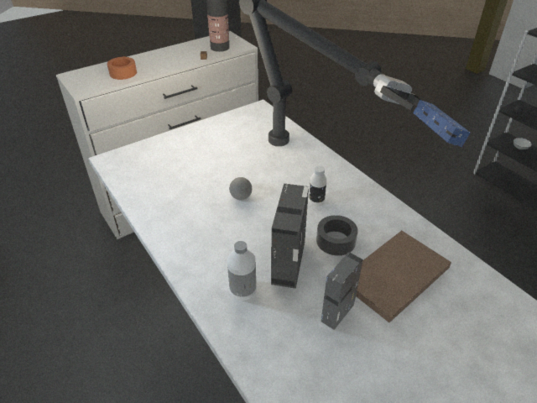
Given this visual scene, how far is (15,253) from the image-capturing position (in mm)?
2212

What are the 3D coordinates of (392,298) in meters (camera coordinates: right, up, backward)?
(0.300, -0.235, -1.126)

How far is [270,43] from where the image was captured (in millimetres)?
1467

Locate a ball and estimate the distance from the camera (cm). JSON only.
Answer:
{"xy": [240, 188], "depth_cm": 138.7}

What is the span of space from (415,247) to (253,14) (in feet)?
2.77

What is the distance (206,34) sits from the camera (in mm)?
2577

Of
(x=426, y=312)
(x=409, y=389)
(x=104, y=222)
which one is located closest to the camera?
(x=409, y=389)

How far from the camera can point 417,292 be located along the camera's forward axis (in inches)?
44.85

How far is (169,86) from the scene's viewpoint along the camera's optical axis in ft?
6.45

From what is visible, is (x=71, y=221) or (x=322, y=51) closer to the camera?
(x=322, y=51)

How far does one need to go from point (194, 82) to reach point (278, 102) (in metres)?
0.62

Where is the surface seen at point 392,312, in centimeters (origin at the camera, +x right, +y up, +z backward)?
(29.2, -26.2, -109.5)

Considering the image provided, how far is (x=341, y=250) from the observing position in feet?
4.10

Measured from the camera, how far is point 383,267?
3.937 ft

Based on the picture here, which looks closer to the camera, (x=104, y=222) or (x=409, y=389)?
(x=409, y=389)

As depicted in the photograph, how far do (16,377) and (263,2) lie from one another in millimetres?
1603

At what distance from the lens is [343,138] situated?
2946 millimetres

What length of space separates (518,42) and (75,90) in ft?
10.02
